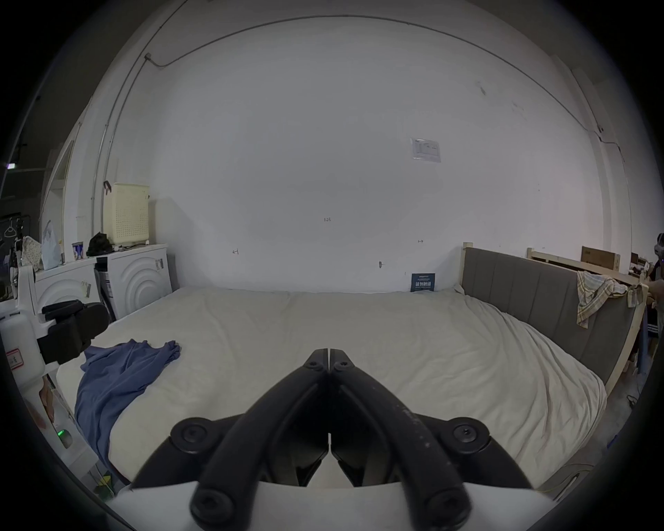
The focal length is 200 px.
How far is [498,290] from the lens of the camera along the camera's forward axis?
752mm

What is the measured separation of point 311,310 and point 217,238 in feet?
2.90

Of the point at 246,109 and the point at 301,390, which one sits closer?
the point at 301,390

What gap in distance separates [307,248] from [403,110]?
3.901ft

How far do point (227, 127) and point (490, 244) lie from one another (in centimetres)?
215.9

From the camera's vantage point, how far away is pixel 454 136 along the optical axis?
103.9 cm

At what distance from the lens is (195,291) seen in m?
1.09

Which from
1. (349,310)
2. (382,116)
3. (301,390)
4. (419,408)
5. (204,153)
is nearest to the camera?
(301,390)

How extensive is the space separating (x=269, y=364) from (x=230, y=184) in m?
1.20

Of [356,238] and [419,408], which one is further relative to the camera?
[356,238]

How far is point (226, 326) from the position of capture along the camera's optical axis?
0.71 metres

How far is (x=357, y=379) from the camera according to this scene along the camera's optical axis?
0.252ft

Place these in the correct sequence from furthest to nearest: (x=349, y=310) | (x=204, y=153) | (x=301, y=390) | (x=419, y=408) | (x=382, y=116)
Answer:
(x=204, y=153)
(x=382, y=116)
(x=349, y=310)
(x=419, y=408)
(x=301, y=390)

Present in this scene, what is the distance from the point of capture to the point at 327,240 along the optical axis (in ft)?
3.98

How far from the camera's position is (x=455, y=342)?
1.899 ft

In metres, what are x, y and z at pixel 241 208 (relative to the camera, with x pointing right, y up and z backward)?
(-0.610, 0.385, -1.196)

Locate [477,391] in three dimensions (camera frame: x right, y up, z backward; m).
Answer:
(0.377, -0.326, -0.346)

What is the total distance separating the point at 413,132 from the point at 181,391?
5.612 ft

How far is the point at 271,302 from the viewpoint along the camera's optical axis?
1.01m

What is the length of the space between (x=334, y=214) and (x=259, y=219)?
0.49 meters

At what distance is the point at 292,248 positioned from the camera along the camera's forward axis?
48.44 inches

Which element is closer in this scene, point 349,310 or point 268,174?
point 349,310

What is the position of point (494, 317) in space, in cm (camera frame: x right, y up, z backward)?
(73.7, -23.1, -67.3)
